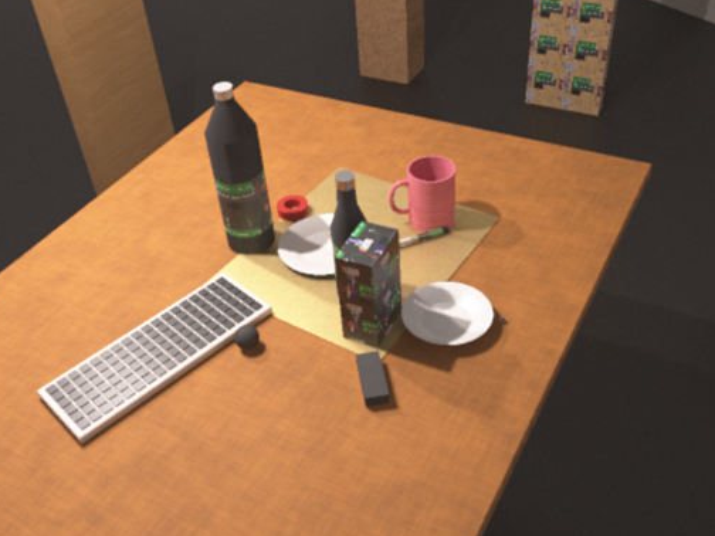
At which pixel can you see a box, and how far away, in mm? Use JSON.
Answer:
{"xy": [369, 282], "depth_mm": 1132}

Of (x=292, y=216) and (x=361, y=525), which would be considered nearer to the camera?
(x=361, y=525)

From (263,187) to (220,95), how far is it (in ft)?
0.603

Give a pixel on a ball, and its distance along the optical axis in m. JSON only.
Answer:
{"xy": [247, 336], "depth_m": 1.209}

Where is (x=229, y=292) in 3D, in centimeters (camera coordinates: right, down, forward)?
(-21.5, 4.1, 131.5)

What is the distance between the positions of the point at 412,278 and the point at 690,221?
1718mm

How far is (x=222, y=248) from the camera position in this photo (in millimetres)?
1433

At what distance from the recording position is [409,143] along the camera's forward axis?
1.661m

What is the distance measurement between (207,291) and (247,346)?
155 millimetres

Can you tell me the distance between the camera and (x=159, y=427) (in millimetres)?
1129

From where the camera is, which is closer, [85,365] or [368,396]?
[368,396]

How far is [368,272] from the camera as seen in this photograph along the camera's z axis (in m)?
1.121

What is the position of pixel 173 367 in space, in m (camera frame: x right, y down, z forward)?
(-0.279, 0.152, 1.193)

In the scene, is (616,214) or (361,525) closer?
(361,525)

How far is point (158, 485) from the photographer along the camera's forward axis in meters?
1.055

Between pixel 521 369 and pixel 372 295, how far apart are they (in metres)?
0.245

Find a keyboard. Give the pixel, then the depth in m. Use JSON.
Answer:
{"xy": [151, 356], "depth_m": 1.210}

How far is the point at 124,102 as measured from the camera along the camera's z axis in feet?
8.509

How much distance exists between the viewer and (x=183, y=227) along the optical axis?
1.490 metres

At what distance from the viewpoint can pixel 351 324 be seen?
3.965 ft
